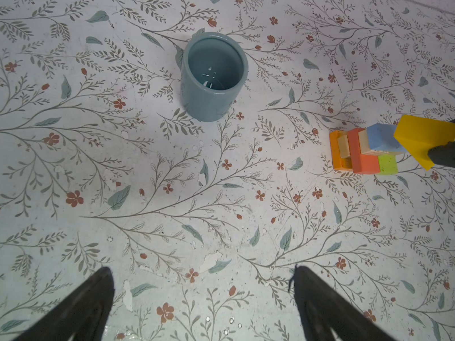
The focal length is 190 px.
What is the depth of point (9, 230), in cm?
21.1
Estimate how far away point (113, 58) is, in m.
0.28
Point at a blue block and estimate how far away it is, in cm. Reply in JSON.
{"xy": [382, 140], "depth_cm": 23.9}
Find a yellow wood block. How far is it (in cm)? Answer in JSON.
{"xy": [342, 140], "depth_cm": 29.1}
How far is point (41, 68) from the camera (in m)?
0.25
